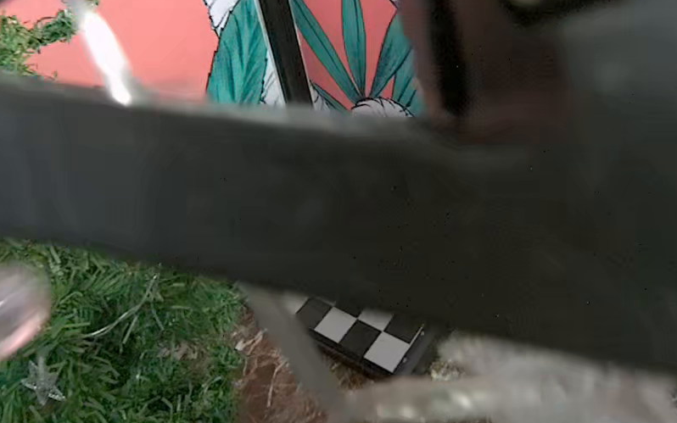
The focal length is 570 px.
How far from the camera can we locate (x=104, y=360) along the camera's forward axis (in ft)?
1.22

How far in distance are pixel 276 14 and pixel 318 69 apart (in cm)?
9.2

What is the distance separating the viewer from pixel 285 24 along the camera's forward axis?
2.520ft

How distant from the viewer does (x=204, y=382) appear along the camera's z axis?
0.38m

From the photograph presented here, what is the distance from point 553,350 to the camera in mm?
35

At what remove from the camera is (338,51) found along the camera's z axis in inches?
29.30

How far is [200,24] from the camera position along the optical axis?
0.71m

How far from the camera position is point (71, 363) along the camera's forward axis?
0.37 metres

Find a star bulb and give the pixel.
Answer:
[531,402]

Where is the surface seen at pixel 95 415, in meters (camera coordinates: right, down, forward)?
(-0.141, 0.108, 0.362)

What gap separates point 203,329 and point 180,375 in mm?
29

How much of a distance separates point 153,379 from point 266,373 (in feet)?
0.81

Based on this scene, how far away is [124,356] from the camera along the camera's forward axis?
37.4cm

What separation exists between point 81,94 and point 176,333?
0.36 m

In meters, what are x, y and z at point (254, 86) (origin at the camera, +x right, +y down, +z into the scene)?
(-0.117, -0.170, 0.792)
